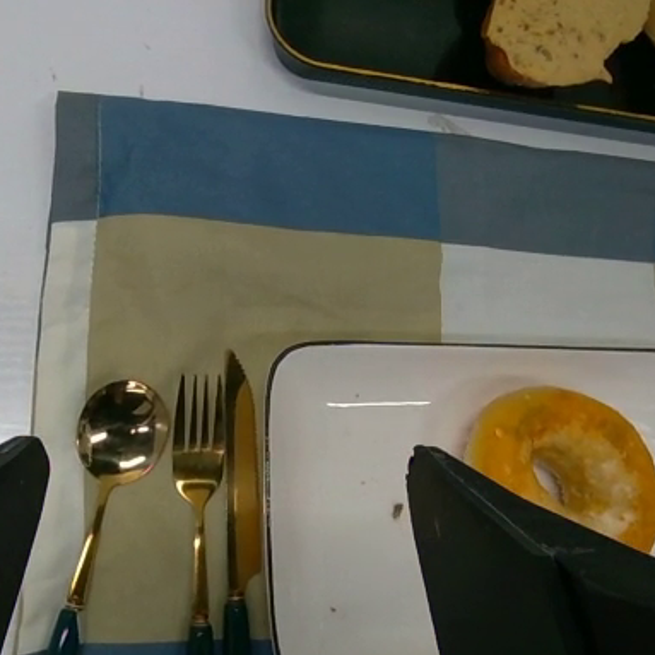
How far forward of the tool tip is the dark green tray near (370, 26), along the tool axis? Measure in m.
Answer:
Roughly 0.31 metres.
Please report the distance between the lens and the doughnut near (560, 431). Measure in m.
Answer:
Roughly 0.31 metres.
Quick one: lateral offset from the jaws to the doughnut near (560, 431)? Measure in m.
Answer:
Right by 0.15 metres.
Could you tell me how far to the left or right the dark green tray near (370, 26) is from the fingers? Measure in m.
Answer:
Right by 0.07 metres.
